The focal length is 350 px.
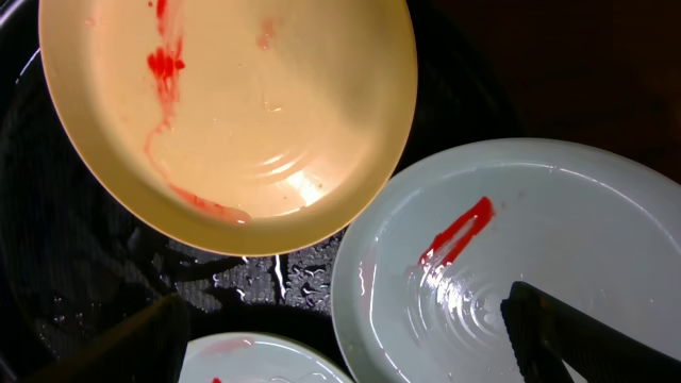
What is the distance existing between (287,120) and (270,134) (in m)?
0.013

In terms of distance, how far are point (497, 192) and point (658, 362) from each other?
120 millimetres

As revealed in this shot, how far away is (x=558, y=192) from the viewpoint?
0.524ft

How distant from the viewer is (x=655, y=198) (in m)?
0.141

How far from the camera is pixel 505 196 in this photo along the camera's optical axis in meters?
0.169

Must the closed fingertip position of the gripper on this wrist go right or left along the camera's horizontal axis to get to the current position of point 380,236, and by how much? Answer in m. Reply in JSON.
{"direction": "right", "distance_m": 0.024}

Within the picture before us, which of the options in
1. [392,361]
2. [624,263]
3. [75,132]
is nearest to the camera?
[624,263]

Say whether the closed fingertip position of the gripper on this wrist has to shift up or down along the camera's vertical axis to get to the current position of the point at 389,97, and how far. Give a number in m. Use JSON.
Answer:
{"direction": "up", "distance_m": 0.079}

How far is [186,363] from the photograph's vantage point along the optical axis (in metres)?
0.226

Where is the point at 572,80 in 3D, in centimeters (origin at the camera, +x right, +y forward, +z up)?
(12.3, 17.9, 5.7)

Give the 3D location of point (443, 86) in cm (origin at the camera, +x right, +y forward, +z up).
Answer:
(5.6, 18.3, 5.5)

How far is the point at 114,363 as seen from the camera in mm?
65

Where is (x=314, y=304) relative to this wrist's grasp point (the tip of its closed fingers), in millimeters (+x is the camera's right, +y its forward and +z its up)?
(-15, 127, -39)

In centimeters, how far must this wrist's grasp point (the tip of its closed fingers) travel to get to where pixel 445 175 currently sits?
10.3

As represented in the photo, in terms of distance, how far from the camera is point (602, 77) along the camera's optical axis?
17.7cm

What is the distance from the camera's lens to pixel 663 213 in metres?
0.144

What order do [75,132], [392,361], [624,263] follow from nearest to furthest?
[624,263] → [75,132] → [392,361]

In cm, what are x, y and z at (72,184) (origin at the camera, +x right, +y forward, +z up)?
(-16.9, 21.9, 0.4)

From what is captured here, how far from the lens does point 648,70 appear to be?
0.572 ft

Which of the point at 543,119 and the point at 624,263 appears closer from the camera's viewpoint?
the point at 624,263

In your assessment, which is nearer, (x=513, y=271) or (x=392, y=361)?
(x=513, y=271)

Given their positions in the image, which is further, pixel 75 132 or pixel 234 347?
pixel 234 347

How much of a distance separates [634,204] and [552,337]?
0.374ft

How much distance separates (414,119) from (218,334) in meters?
0.177

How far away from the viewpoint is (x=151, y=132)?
195 mm

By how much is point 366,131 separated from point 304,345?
13.4 centimetres

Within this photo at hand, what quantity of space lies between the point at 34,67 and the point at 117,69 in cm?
6.4
